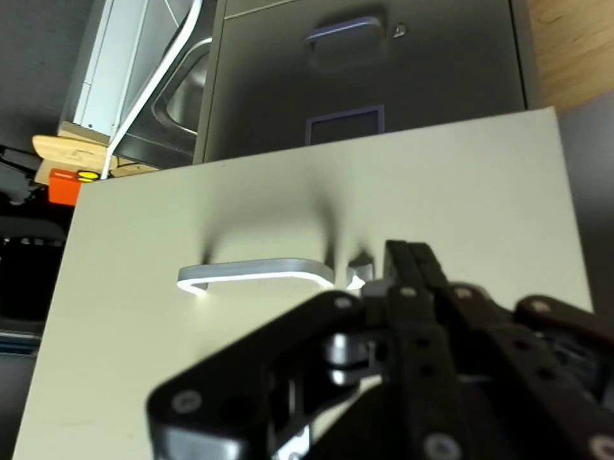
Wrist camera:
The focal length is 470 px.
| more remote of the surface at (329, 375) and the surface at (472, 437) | the surface at (329, 375) |
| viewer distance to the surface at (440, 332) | 10.1 cm |
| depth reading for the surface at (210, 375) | 9.2 cm |
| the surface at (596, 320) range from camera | 11.4 cm |
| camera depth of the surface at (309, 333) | 10.6 cm |
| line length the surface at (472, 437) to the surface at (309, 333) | 4.2 cm |
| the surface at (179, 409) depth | 8.3 cm |
